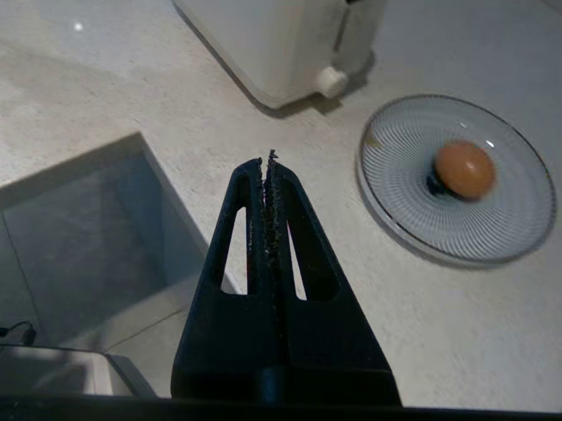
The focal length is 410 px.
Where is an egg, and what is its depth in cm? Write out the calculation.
Pixel: (464, 169)
Edges: (440, 148), (492, 188)
Span in pixels = sqrt((492 - 440)^2 + (188 - 148)^2) = 66 px
Actual span ≈ 5.6 cm
Distance = focal length * actual span / span in pixels = 410 * 5.6 / 66 = 34.8 cm
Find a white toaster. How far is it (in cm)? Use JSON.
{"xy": [285, 23], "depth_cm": 31.0}
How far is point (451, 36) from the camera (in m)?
0.508
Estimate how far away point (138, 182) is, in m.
0.418
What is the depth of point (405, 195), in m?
0.379
